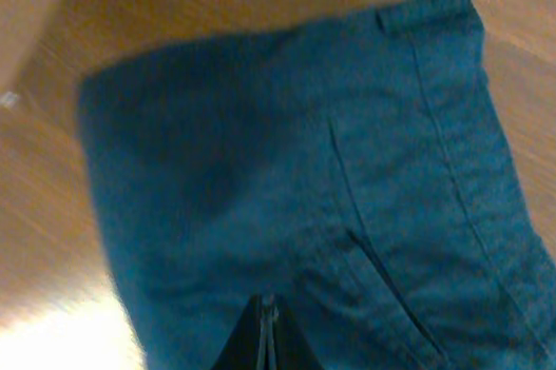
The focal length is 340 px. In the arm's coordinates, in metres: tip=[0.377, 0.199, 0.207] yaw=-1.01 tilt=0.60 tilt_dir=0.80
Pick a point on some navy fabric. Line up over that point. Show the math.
Navy fabric: at (304, 174)
Going straight down, the gripper lands at: (309, 258)
Error right in the picture ≈ -0.004 m
Error up in the picture ≈ 0.075 m
Picture right, in the arm's axes = (cos(yaw), sin(yaw)) = (cos(-1.01), sin(-1.01)) = (0.532, -0.847)
Picture up, in the arm's axes = (-sin(yaw), cos(yaw)) = (0.847, 0.532)
Move = error right × picture right + error up × picture up = -0.004 × (0.532, -0.847) + 0.075 × (0.847, 0.532) = (0.061, 0.043) m
Goal = tip + move = (0.377, 0.199) + (0.061, 0.043) = (0.438, 0.242) m
Distance to move = √(0.061² + 0.043²) = 0.075 m
Lined up before the move (within 0.02 m)? 0.075 ≥ 0.02, so no
